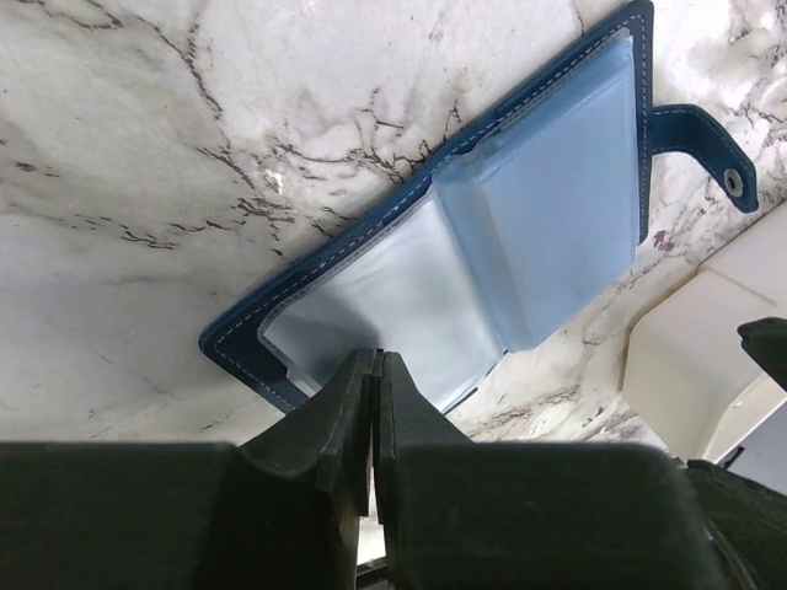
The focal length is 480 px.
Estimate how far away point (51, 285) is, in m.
0.10
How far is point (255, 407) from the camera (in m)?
0.15
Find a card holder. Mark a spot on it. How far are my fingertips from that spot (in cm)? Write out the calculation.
Where the fingertips would meet: at (375, 362), depth ≈ 14.9 cm
Card holder: at (520, 220), depth ≈ 14.3 cm
Forward = object depth - fingertip depth = 14.3 - 14.9 = -0.6 cm
Right of the fingertips ≈ 4.3 cm
Down from the fingertips ≈ -4.3 cm
Straight-line distance = sqrt(forward^2 + right^2 + down^2) = sqrt((-0.6)^2 + 4.3^2 + (-4.3)^2) = 6.1 cm
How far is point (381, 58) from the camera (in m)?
0.11
